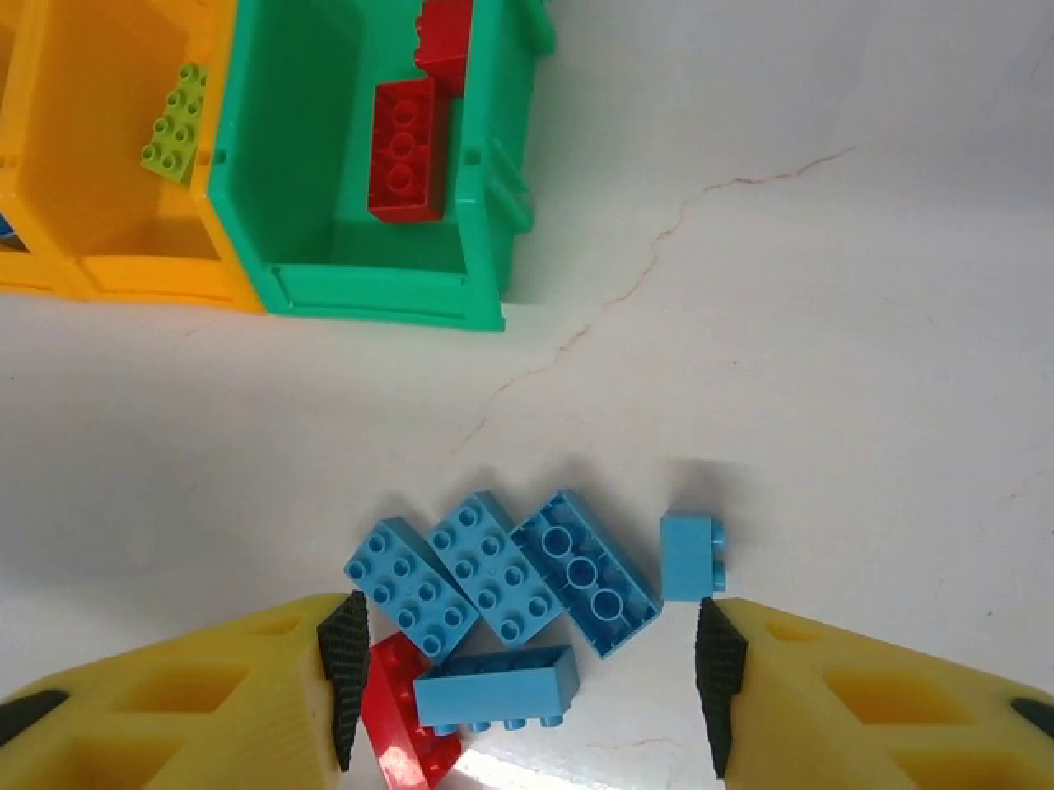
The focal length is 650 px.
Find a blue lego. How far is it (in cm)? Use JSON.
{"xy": [610, 599], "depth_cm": 26.7}
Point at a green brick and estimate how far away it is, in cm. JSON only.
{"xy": [170, 152], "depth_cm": 34.8}
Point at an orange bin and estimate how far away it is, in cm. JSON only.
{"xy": [116, 231], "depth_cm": 35.1}
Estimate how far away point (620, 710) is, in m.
0.277
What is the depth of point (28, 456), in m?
0.390
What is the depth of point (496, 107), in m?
0.252
